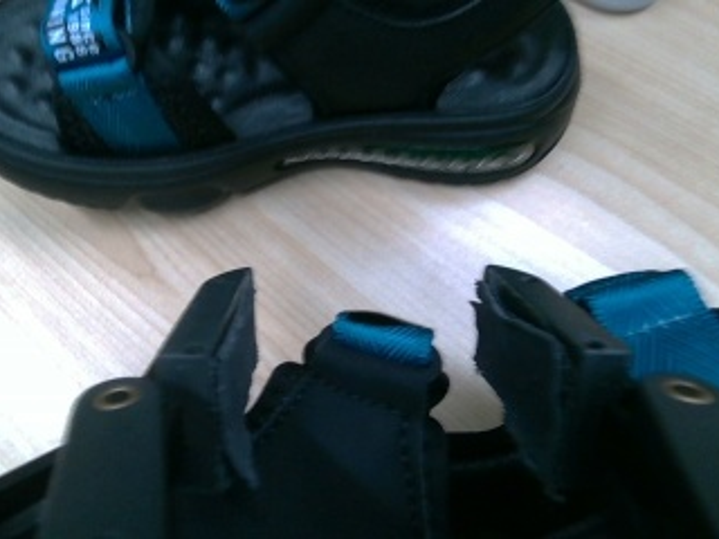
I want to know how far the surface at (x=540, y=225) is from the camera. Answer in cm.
That's 16.6 centimeters.
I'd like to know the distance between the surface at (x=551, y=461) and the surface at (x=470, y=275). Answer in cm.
Just about 8.5 centimeters.
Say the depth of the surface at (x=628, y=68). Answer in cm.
The depth is 19.1 centimeters.
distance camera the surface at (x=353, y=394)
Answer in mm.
Somewhere near 87 millimeters.
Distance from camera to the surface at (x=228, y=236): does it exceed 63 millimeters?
Yes.
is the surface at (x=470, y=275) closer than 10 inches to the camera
Yes.
